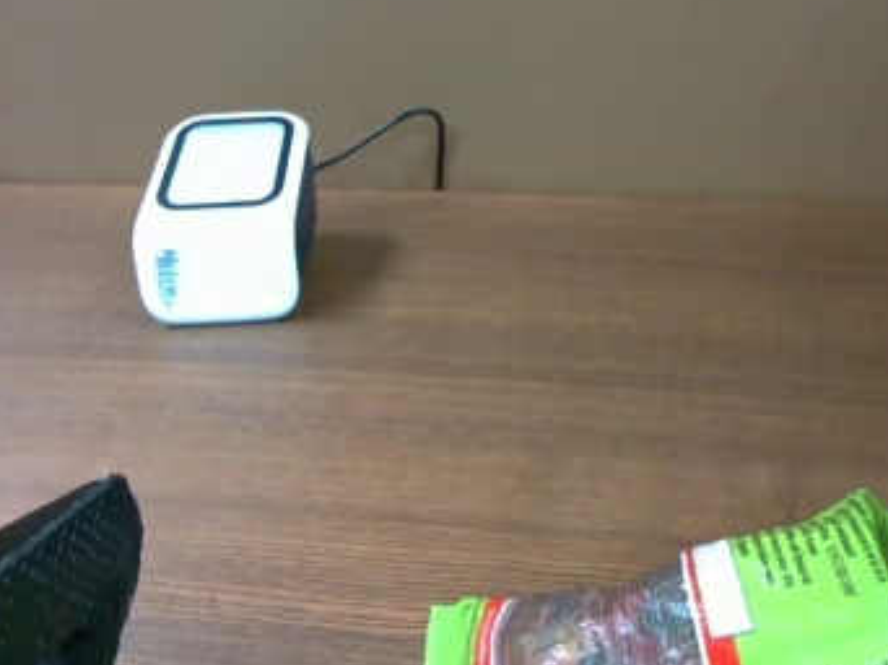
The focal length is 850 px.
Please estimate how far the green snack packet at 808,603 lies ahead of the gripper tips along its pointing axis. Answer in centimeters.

9.3

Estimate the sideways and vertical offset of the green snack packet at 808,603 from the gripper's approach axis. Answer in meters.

right by 0.072 and down by 0.120

